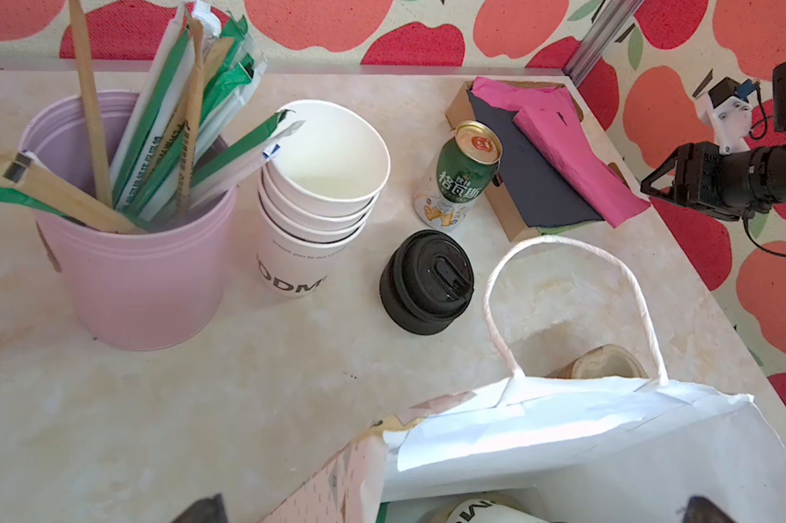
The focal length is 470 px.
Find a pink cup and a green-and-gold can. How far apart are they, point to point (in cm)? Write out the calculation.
Pink cup: at (143, 282), depth ≈ 29.1 cm
Green-and-gold can: at (464, 171), depth ≈ 47.8 cm
Difference across the image ≈ 22.5 cm
Depth difference = 47.8 - 29.1 = 18.7 cm
Total distance = sqrt(difference across the image^2 + depth difference^2) = sqrt(22.5^2 + 18.7^2) = 29.3 cm
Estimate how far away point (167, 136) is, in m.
0.293
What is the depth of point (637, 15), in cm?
82.8
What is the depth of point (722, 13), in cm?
72.3
